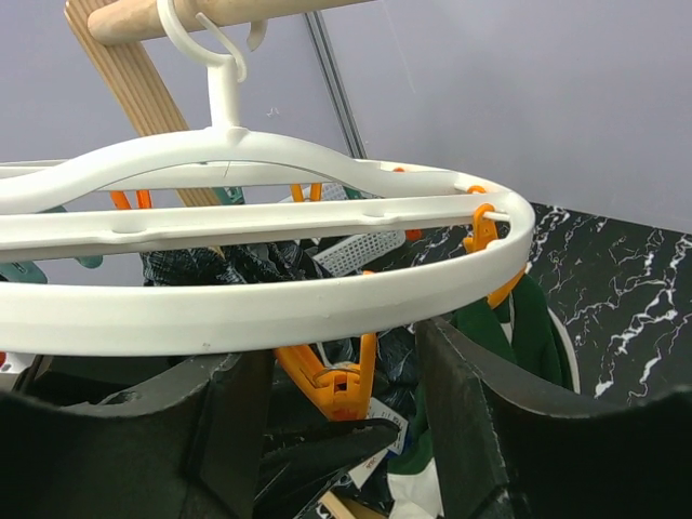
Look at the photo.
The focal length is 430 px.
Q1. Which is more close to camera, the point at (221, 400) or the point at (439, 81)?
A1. the point at (221, 400)

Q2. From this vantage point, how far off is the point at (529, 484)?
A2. 0.062 meters

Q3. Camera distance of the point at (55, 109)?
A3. 0.733 meters

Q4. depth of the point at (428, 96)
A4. 0.881 meters

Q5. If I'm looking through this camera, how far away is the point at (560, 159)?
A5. 0.769 meters

